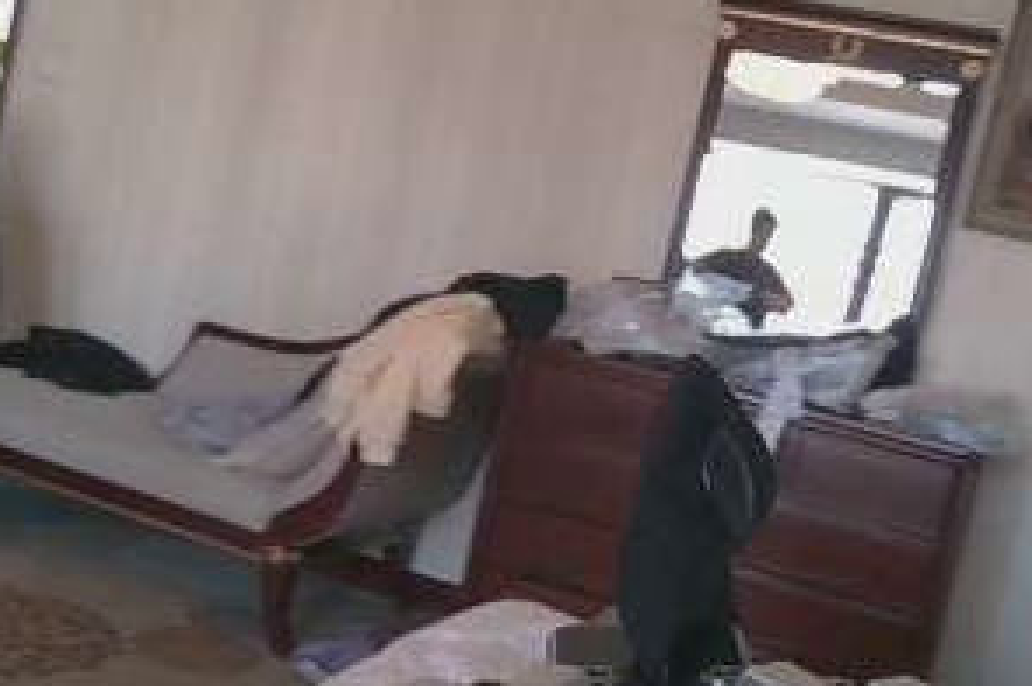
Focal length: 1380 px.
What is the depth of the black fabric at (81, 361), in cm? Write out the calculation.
Real span ≈ 46.3 cm
Endpoints: (9, 339), (153, 384)
Apparent span = √((153 - 9)² + (384 - 339)²) = 151 px
Depth = focal length × real span / apparent span = 1380 × 46.3 / 151 = 423.1 cm
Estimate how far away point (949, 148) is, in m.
3.557
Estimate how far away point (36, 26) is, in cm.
459.7
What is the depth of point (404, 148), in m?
4.130
